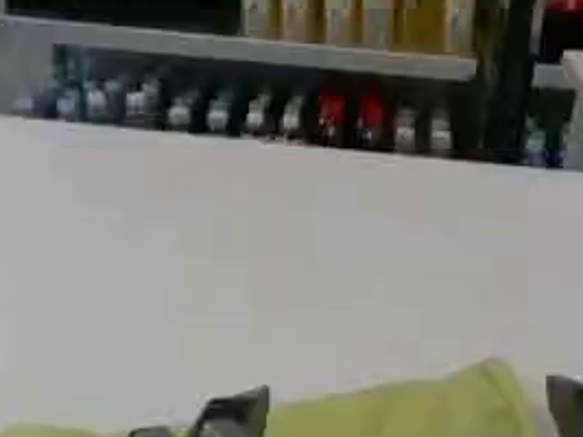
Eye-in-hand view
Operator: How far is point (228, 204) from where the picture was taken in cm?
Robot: 53.3 cm.
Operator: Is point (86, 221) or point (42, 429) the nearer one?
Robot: Point (42, 429).
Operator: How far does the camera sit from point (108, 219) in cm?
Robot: 50.8 cm.
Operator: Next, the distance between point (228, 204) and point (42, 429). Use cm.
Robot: 25.0 cm.
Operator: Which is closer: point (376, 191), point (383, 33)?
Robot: Point (376, 191).
